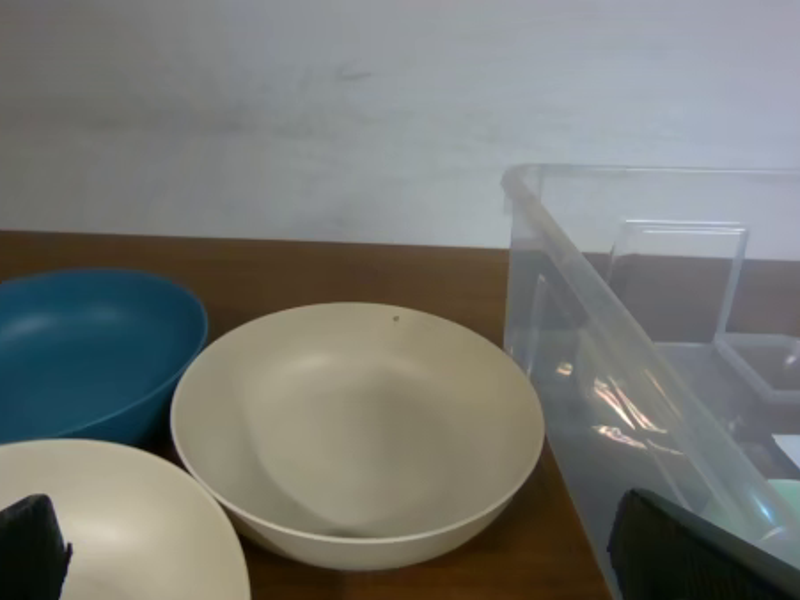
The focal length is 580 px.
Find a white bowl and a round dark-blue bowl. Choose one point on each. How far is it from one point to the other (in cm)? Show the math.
White bowl: pixel (355, 418), depth: about 37.7 cm
Round dark-blue bowl: pixel (48, 357), depth: about 43.0 cm
Offset in the image plane: about 23.2 cm
Depth offset = 43.0 - 37.7 = 5.3 cm
Straight-line distance = sqrt(offset in the image plane^2 + depth offset^2) = sqrt(23.2^2 + 5.3^2) = 23.8 cm
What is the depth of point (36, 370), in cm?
41.8
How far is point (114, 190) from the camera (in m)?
0.621
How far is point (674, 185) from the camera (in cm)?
40.3
